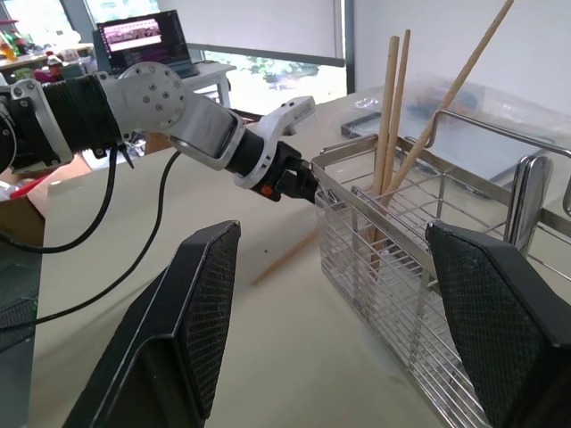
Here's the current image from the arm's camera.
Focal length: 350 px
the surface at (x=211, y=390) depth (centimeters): 7.1
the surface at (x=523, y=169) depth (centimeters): 19.1
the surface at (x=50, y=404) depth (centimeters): 31.9
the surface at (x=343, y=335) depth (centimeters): 33.1
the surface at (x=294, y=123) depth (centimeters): 38.9
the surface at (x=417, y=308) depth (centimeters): 22.6
